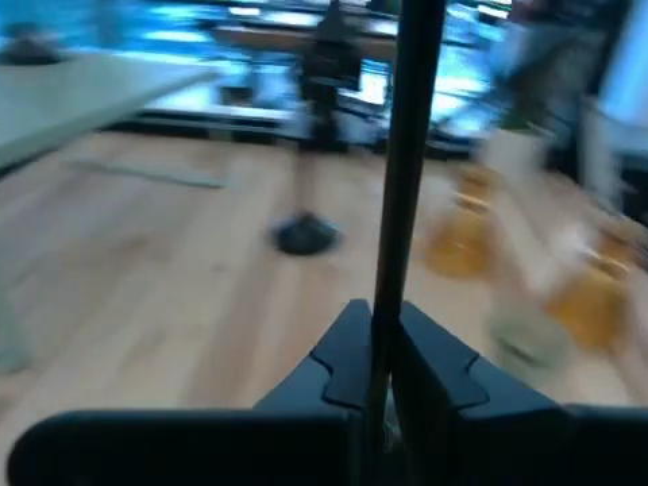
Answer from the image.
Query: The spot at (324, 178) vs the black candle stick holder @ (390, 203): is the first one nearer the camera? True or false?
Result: false
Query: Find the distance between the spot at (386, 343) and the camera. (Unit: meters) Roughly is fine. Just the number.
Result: 0.09
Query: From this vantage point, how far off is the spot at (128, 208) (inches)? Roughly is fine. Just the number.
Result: 20
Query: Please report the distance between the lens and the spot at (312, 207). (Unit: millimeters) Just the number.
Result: 542
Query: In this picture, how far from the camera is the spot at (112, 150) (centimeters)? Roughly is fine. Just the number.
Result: 68
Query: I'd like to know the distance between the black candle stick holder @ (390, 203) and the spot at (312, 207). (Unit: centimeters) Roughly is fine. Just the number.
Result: 47
